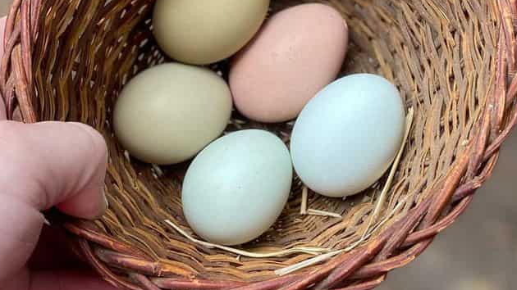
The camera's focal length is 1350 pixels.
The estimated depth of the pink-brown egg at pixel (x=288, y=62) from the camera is 54.9 centimetres.
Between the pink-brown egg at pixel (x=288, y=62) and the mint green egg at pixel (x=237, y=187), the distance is 6.6 centimetres.
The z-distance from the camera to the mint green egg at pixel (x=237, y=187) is 50.6 centimetres.
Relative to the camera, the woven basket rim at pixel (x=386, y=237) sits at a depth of 44.1 centimetres.
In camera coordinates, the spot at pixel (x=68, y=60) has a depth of 51.3 centimetres.
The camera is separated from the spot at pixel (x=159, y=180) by 55.6 centimetres.
